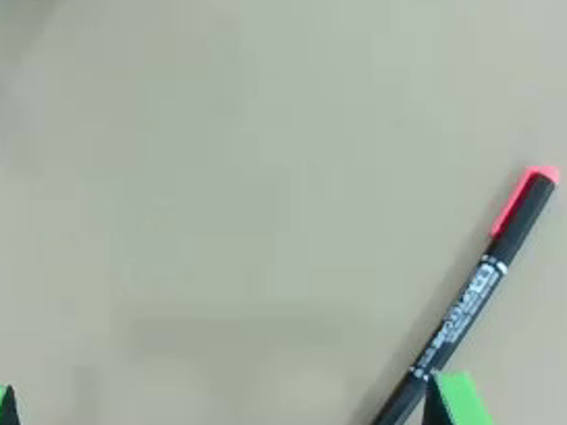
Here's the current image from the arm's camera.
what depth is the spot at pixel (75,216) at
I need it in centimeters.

~25.9 cm.

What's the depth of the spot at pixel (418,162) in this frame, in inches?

~11.5 in.

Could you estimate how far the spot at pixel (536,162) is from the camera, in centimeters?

~30.7 cm.

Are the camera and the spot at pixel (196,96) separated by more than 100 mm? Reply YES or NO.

YES.

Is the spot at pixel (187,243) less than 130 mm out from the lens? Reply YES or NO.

NO.

